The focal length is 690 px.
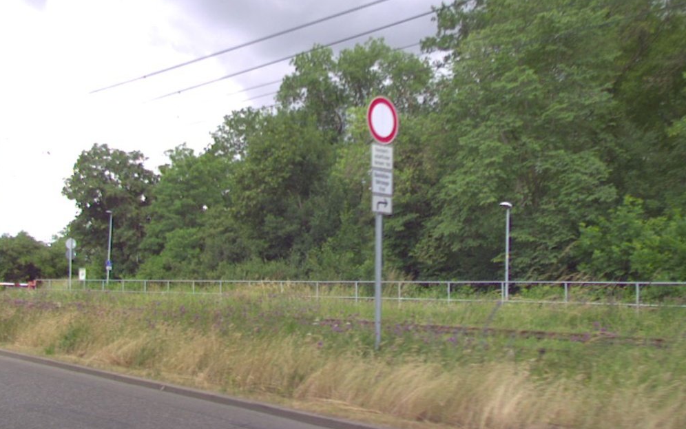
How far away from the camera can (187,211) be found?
47565 millimetres

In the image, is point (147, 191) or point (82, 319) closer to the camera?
point (82, 319)

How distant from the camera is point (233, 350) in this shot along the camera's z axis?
8428mm

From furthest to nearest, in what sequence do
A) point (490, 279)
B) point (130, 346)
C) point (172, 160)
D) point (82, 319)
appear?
point (172, 160)
point (490, 279)
point (82, 319)
point (130, 346)

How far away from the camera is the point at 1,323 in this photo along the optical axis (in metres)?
12.9

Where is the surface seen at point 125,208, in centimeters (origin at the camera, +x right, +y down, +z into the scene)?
(-1542, -42, 4756)

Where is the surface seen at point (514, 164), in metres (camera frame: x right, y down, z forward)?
(6.34, -1.77, 26.59)

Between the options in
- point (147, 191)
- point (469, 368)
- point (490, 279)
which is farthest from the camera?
point (147, 191)

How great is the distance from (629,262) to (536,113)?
6383 millimetres

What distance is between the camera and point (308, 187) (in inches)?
1615

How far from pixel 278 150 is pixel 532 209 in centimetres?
1569

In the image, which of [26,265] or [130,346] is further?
[26,265]

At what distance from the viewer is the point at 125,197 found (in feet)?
163

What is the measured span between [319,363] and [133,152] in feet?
148

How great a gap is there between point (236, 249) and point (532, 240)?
22.9m

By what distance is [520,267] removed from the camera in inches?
1077

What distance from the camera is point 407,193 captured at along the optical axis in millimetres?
33992

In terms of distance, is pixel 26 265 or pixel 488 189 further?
pixel 26 265

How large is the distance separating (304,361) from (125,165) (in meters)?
44.3

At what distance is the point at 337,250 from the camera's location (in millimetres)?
39579

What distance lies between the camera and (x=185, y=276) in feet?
136

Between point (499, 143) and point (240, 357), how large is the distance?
20.5 m

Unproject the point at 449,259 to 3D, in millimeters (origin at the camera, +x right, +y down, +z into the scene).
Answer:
(4837, 2055, 32117)
